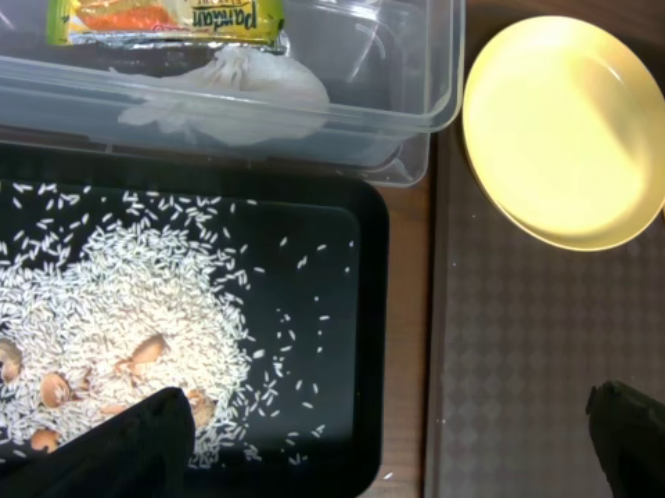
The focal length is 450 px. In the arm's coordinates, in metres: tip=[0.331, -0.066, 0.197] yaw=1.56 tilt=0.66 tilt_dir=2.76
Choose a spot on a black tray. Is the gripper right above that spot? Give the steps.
Black tray: pixel (326, 212)
Going straight down, the gripper lands at: (299, 347)
Gap right in the image ≈ 0.014 m
Gap up in the image ≈ 0.091 m
Image right, in the arm's axes = (cos(yaw), sin(yaw)) = (cos(1.56), sin(1.56)) = (0.011, 1.000)
Image up, in the arm's axes = (-sin(yaw), cos(yaw)) = (-1.000, 0.011)
Move = gap right × image right + gap up × image up = 0.014 × (0.011, 1.000) + 0.091 × (-1.000, 0.011) = (-0.091, 0.015) m
New position = tip + move = (0.331, -0.066) + (-0.091, 0.015) = (0.240, -0.051) m
Distance to move = √((-0.091)² + 0.015²) = 0.092 m
Lined up (within 0.02 m)? 0.092 ≥ 0.02, so no
